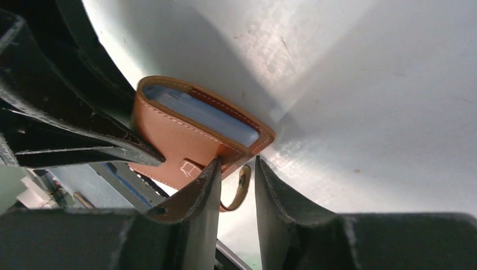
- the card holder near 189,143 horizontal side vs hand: left
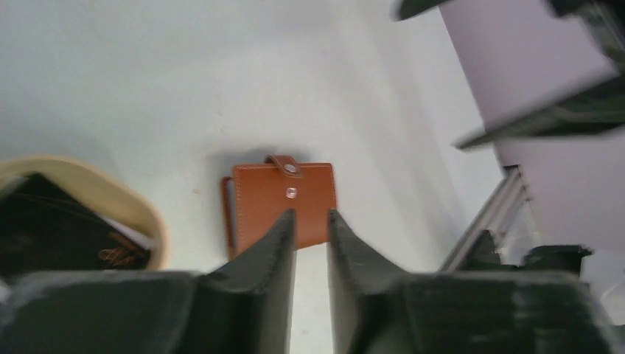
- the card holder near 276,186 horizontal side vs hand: left
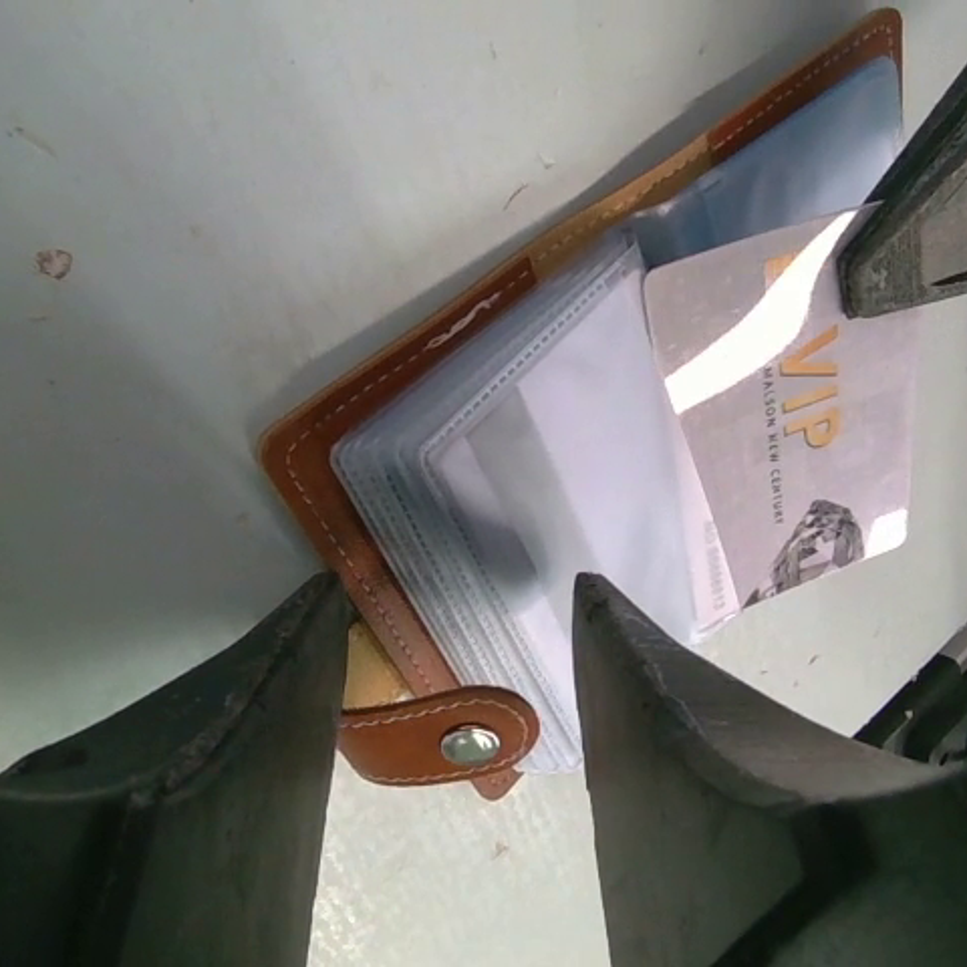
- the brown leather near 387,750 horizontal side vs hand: left
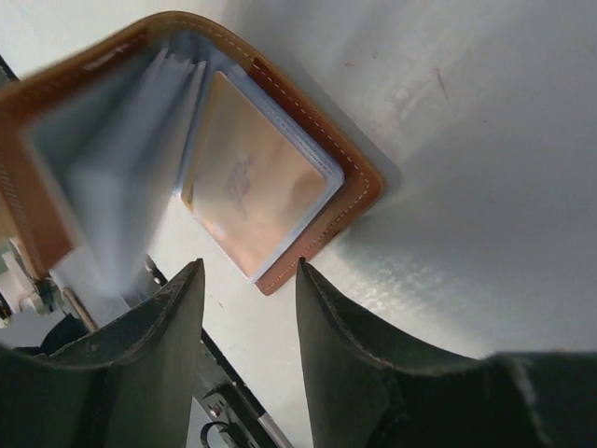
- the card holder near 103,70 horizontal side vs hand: left
